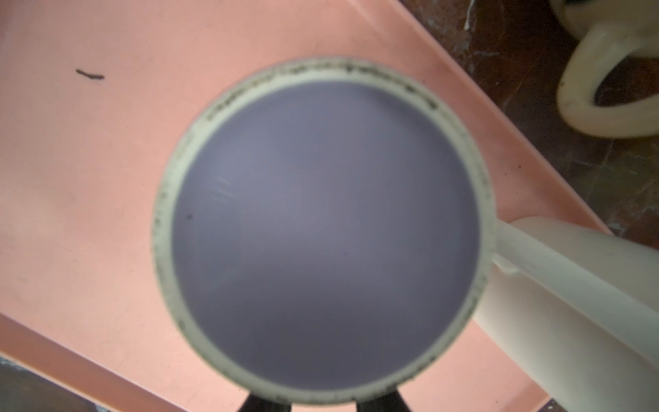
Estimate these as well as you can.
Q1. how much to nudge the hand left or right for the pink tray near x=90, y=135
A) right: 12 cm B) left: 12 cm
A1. B

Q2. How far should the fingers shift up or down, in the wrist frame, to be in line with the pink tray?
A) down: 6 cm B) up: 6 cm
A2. B

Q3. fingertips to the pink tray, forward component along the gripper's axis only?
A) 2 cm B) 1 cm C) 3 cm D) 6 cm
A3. D

